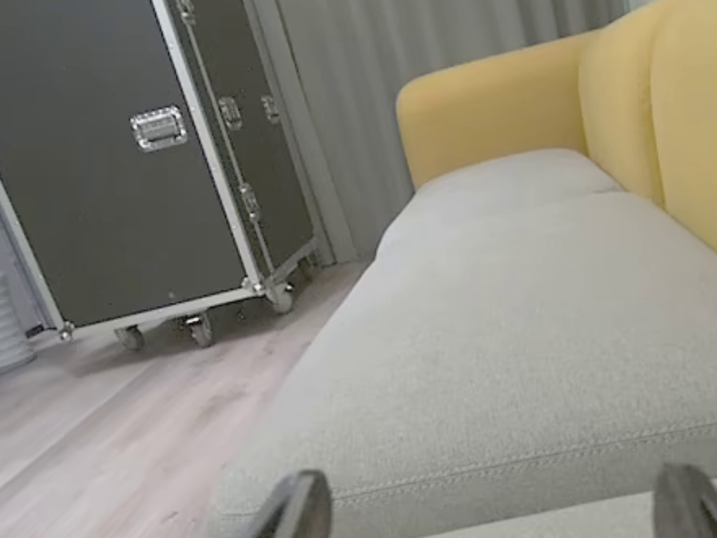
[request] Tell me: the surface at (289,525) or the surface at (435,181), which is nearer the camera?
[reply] the surface at (289,525)
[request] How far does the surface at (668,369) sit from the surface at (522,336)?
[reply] 0.17 m
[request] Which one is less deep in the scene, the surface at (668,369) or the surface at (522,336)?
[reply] the surface at (668,369)
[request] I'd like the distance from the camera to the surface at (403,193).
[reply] 3.75 m
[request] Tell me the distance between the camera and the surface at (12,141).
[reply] 2.77 m
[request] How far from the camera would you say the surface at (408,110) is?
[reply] 2.84 m
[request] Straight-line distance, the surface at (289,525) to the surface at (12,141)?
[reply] 2.90 m
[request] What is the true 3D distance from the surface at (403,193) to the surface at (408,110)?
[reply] 0.93 m
